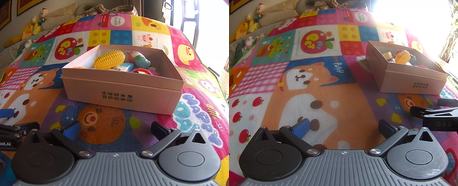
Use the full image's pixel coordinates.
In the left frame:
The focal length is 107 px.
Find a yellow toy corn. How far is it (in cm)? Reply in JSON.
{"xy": [109, 59], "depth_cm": 19.4}
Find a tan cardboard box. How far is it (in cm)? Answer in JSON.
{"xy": [123, 91], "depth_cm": 16.1}
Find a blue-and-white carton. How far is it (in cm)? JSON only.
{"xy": [123, 68], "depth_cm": 21.0}
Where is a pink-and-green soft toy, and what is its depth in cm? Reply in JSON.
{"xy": [139, 58], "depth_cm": 23.4}
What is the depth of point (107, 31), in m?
0.442
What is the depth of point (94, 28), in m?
0.444
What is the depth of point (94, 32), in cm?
44.2
